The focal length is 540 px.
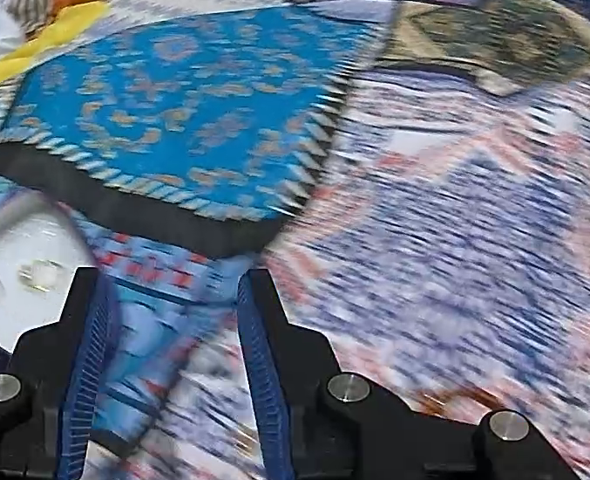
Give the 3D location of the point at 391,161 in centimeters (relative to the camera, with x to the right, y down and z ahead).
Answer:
(5.5, -4.3, 30.0)

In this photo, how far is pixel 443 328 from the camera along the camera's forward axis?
0.660ft

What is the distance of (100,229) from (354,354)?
16.3 cm

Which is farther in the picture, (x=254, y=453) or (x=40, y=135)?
(x=40, y=135)

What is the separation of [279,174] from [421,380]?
6.19 inches

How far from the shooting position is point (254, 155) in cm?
31.5

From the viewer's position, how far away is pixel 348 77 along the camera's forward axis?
1.137 feet

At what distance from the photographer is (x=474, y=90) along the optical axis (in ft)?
1.085

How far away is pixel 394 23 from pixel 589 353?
34.0 centimetres

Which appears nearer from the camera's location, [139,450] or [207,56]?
[139,450]

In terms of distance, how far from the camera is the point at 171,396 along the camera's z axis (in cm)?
19.4

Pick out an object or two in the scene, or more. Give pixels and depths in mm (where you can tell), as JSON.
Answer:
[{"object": "bedspread", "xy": [444, 277], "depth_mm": 211}, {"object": "gold ring", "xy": [37, 274]}]

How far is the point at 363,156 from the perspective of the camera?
0.311m

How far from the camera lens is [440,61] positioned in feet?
1.291

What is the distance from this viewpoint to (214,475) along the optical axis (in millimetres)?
173

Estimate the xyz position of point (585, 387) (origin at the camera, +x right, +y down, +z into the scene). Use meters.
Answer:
(0.118, 0.061, 0.187)

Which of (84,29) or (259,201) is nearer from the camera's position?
(259,201)

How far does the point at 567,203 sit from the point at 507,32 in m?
0.250
